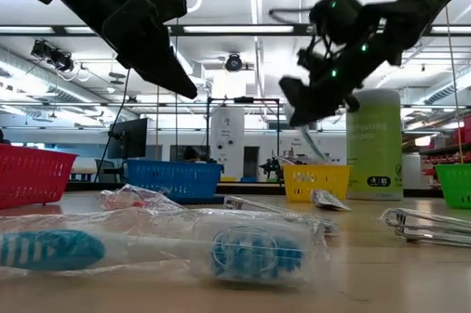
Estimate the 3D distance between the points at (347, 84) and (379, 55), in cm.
6.0
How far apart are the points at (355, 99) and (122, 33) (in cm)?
40.8
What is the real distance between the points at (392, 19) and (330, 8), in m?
0.09
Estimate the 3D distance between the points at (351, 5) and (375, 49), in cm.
8.6
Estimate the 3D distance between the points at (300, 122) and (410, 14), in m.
0.23
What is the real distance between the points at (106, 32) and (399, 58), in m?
0.38
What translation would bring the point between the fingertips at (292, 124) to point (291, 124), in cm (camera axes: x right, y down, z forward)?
-0.3, 0.1, -0.8
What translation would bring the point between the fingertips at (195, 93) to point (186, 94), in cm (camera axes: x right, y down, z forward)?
-1.4, -0.2, 1.6
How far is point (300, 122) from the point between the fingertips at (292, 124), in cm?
3.4
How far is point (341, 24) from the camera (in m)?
0.45
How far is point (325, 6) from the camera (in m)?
0.46
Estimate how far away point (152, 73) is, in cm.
34.3
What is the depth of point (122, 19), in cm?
28.3
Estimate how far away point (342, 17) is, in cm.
45.2
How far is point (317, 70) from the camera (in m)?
0.50
